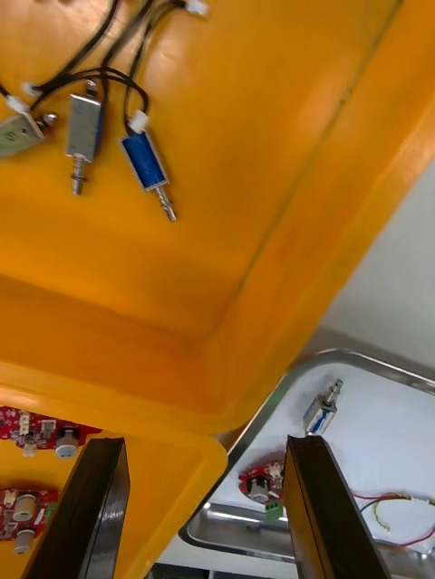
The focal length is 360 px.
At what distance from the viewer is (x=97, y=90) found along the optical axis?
172 millimetres

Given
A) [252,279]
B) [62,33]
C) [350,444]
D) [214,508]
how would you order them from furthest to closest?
[214,508] → [350,444] → [252,279] → [62,33]

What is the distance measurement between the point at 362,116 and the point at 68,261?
0.183m

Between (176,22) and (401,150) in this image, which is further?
(176,22)

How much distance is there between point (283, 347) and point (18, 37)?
0.197m

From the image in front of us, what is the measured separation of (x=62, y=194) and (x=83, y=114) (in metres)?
0.050

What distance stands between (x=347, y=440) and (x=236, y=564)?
0.806 feet

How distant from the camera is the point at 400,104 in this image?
14.7 centimetres

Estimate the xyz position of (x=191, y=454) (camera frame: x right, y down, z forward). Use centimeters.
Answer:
(-1.2, 11.8, 24.0)

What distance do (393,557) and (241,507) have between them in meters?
0.207

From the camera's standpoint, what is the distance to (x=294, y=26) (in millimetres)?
172

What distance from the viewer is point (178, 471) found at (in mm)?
250

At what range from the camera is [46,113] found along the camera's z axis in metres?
0.174

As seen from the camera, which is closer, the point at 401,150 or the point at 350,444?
the point at 401,150

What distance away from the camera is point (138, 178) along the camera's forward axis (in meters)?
0.188

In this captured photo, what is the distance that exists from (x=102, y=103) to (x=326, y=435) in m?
0.310

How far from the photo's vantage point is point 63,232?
21.2cm

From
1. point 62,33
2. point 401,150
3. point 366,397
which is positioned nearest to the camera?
point 401,150

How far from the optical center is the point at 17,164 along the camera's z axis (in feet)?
0.630

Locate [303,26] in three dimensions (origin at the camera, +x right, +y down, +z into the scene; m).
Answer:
(0.046, -0.125, 0.173)

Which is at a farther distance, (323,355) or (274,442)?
(274,442)

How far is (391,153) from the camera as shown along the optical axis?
143 mm

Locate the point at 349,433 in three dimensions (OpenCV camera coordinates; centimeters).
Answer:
(12.6, 13.8, 31.8)
